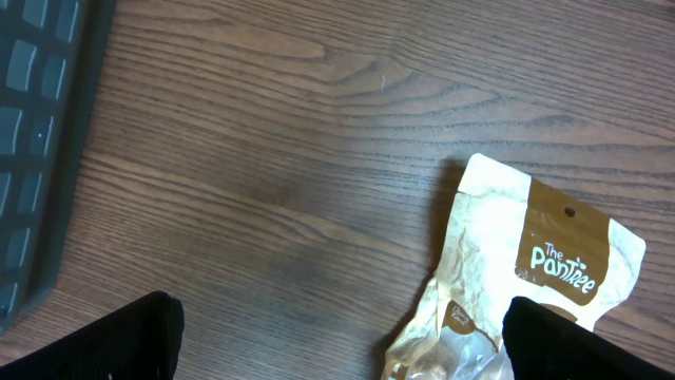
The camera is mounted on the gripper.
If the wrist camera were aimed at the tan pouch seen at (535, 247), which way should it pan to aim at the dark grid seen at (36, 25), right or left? left
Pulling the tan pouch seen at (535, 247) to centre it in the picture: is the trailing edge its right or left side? right
